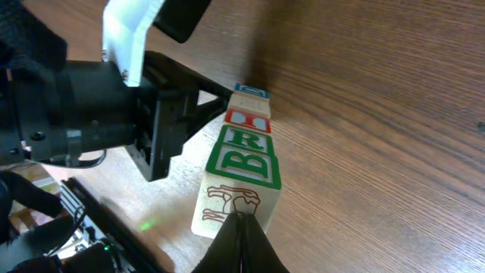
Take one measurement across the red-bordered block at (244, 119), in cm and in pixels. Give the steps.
Physical size: about 2.8 cm
Endpoints: (226, 114), (270, 126)
Size in the image = sqrt((270 - 226)^2 + (126 - 114)^2) = 46 px
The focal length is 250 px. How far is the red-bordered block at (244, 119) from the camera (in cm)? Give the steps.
Distance = focal length * physical size / size in the image = 250 * 2.8 / 46 = 15.2 cm
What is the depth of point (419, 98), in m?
0.164
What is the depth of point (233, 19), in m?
0.230
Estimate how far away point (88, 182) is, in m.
0.473
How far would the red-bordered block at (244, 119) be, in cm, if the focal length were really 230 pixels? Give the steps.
Distance = focal length * physical size / size in the image = 230 * 2.8 / 46 = 14.0 cm
